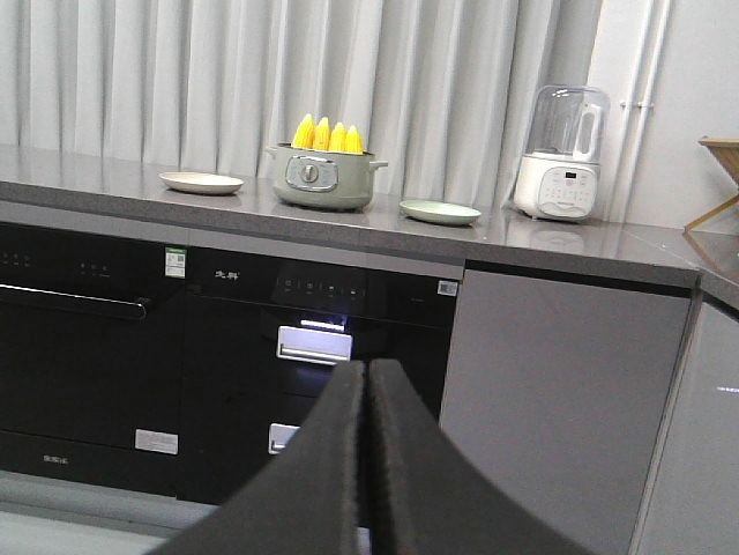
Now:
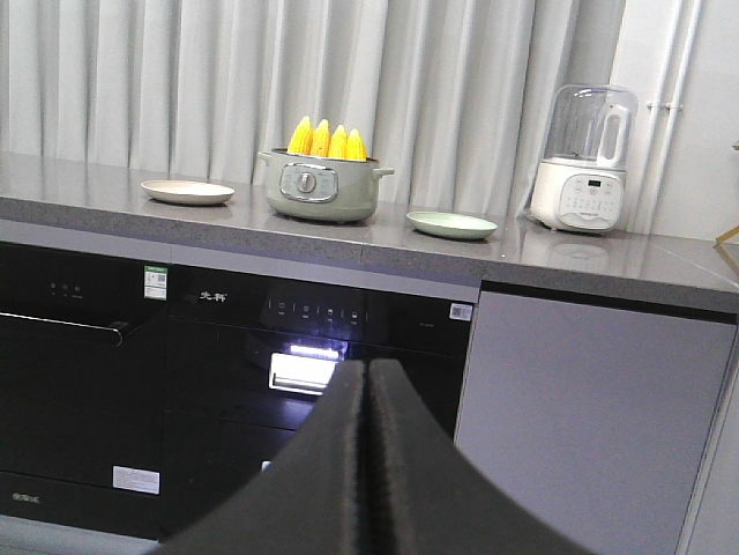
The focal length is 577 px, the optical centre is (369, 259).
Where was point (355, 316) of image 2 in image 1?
[353, 292]
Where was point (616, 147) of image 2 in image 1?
[590, 142]
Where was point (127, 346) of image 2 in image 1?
[150, 319]
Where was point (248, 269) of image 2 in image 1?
[259, 251]
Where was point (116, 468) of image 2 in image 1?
[138, 431]
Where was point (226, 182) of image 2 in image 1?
[234, 174]
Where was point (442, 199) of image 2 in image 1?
[434, 189]
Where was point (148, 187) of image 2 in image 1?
[166, 178]
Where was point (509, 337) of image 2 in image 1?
[491, 310]
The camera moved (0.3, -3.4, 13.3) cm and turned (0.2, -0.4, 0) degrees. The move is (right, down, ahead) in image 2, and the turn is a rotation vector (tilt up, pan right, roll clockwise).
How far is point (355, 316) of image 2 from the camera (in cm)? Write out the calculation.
Same point in image 1: (353, 292)
Lens distortion: small
With the camera's turn undone = (353, 292) rotated by (-0.2, 0.4, 0) degrees = (357, 294)
Disparity in y = 294 − 316 = -22 px
Pixels from centre = 294 − 259 = 35 px
Depth = (focal length × move down − pixels from centre × move ahead) ÷ disparity = (577 × (-3.4) − 35 × 13.3) ÷ (-22) = (-1961.8 − 465.5) ÷ (-22) = -2427.3 ÷ (-22) = 110.3 cm
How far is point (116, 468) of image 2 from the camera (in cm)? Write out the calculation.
Same point in image 1: (138, 431)
Lens distortion: small
With the camera's turn undone = (138, 431) rotated by (-0.2, 0.4, 0) degrees = (142, 433)
Disparity in y = 433 − 468 = -35 px
Pixels from centre = 433 − 259 = 174 px
Depth = (focal length × move down − pixels from centre × move ahead) ÷ disparity = (577 × (-3.4) − 174 × 13.3) ÷ (-35) = (-1961.8 − 2314.2) ÷ (-35) = -4276 ÷ (-35) = 122.2 cm
